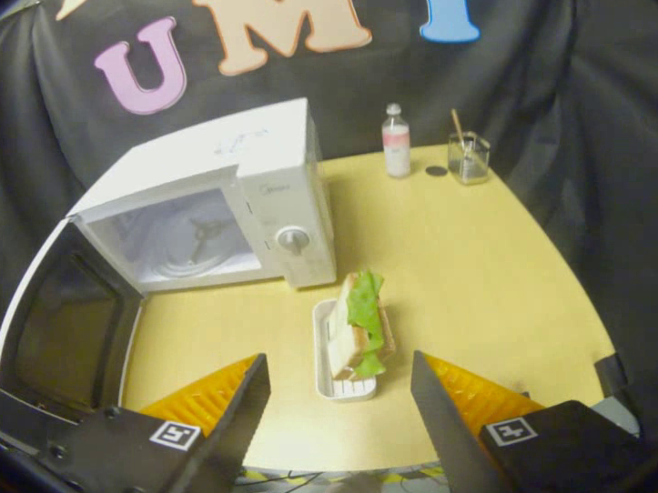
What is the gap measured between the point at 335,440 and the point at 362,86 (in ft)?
2.506

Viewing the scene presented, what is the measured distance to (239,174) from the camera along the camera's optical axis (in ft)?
0.995

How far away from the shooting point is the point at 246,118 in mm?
457

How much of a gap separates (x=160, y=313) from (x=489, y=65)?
3.162ft

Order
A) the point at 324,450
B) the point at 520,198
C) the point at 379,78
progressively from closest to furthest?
the point at 324,450 < the point at 379,78 < the point at 520,198

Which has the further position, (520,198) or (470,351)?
(520,198)

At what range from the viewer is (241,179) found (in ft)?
1.003

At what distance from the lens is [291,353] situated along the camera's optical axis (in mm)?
387

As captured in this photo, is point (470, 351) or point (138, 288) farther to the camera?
point (138, 288)

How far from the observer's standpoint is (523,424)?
0.061 meters

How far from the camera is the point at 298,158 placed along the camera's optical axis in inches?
11.80

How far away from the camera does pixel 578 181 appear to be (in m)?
0.620

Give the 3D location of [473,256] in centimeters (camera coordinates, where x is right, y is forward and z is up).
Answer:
(24.6, 45.1, -1.9)

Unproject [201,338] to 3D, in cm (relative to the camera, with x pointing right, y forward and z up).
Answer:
(-21.0, 42.3, -17.2)

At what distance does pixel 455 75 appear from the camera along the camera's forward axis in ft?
1.770

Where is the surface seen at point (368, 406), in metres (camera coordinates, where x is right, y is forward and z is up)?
(0.047, 0.313, -0.229)

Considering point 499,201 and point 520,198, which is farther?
point 520,198

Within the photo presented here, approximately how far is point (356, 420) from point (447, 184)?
1.827ft

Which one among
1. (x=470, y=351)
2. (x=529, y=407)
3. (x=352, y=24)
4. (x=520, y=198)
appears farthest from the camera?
(x=520, y=198)

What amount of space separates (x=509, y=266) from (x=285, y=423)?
43.6 cm

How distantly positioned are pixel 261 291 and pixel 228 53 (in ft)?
1.968

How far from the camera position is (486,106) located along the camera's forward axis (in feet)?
1.953

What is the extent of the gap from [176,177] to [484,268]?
486mm
